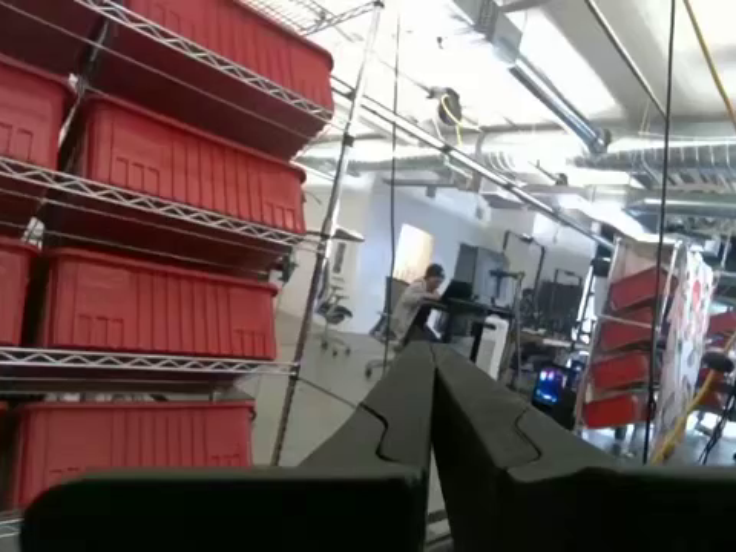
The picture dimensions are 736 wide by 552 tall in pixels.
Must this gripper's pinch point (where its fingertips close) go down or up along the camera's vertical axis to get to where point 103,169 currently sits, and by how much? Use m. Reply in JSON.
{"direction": "up", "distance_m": 0.230}

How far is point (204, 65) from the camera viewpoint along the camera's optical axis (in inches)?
40.99

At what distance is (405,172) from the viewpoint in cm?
531.4

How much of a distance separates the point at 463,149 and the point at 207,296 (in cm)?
442.7

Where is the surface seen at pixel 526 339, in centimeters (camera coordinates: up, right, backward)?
(-56.5, 141.0, -436.0)

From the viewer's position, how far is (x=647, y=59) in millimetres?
3634

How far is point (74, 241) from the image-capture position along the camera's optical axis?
1.105m

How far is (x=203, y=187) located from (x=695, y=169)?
4.491 m

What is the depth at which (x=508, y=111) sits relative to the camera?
4700 mm

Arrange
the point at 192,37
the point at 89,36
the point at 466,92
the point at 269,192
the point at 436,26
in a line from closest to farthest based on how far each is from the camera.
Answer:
the point at 89,36 < the point at 192,37 < the point at 269,192 < the point at 436,26 < the point at 466,92

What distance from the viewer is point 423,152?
5158mm

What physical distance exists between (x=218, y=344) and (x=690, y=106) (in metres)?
4.364

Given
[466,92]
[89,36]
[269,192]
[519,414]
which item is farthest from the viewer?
[466,92]

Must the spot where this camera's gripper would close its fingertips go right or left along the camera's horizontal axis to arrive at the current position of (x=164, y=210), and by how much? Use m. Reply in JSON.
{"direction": "left", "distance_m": 0.437}

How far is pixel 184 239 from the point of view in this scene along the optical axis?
118.4 cm

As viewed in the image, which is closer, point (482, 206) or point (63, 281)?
point (63, 281)

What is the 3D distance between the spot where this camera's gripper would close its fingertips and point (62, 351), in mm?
1052

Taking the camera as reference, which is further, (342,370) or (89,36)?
(342,370)

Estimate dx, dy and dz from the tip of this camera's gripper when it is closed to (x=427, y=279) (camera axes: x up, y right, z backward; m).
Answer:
(-0.017, 0.543, -4.548)

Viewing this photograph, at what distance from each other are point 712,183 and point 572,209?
1.220 meters

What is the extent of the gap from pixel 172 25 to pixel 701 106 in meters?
4.347

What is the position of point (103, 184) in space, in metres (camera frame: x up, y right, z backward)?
(0.175, -0.507, -0.966)

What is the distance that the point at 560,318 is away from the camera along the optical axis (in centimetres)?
458.7

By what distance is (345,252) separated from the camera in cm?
551.8

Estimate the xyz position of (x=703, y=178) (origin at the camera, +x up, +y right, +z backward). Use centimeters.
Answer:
(86.6, 297.9, -429.1)

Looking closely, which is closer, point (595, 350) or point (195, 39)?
point (195, 39)

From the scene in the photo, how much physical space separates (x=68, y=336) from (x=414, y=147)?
178.41 inches
